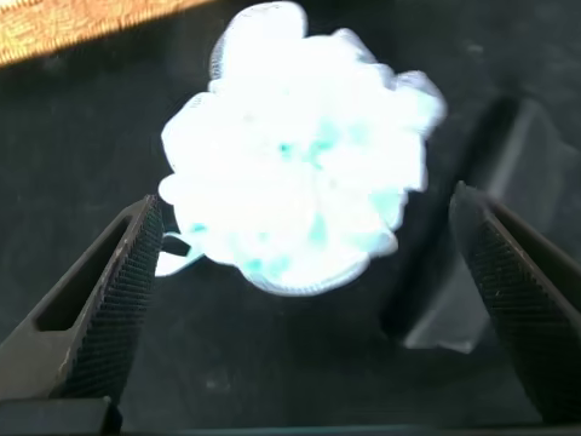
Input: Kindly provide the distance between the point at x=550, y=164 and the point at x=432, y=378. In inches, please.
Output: approx 6.7 inches
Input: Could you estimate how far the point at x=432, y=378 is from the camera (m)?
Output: About 0.295 meters.
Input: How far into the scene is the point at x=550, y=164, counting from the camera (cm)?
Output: Looks like 25.0 centimeters.
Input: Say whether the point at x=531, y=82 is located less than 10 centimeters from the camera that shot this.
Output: no
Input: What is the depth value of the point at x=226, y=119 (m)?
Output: Roughly 0.185 meters from the viewpoint.
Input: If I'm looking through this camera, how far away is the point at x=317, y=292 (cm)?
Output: It's about 28.1 centimeters away.
